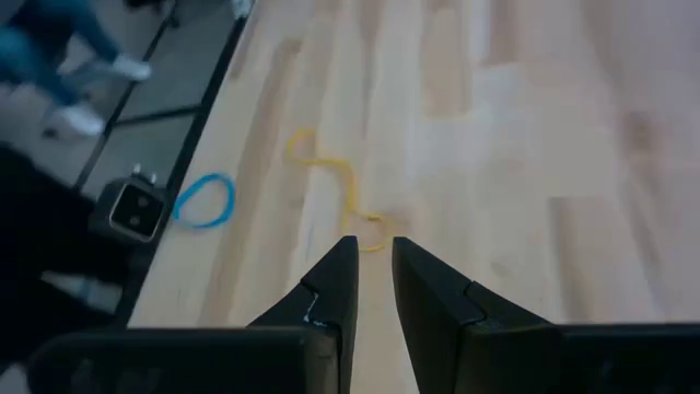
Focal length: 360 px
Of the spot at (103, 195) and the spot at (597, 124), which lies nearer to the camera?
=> spot at (597, 124)
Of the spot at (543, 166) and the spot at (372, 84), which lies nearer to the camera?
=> spot at (543, 166)
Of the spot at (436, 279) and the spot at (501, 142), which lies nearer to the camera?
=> spot at (436, 279)
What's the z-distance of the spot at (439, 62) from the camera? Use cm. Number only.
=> 32.1
